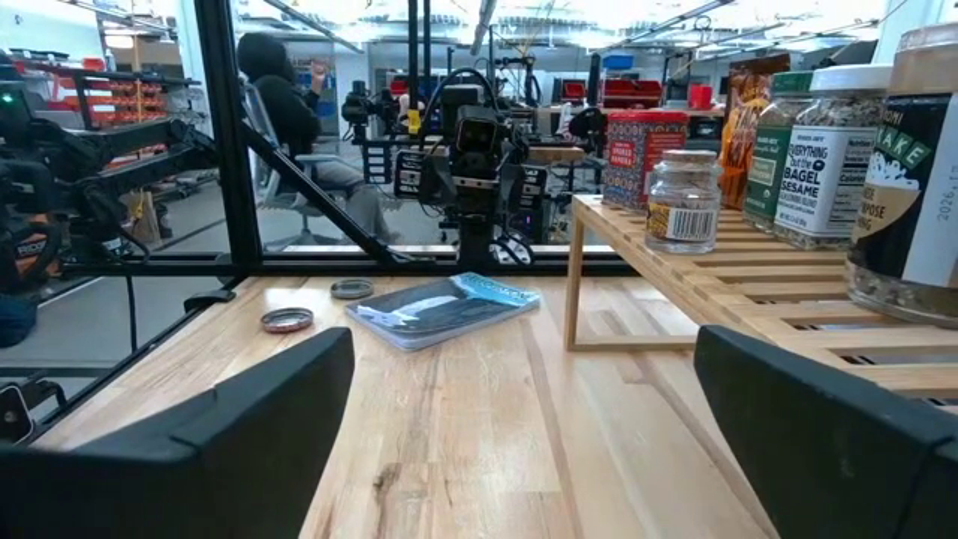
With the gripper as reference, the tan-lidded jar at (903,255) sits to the right.
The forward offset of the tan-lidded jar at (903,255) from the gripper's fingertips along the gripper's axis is 8.6 cm.
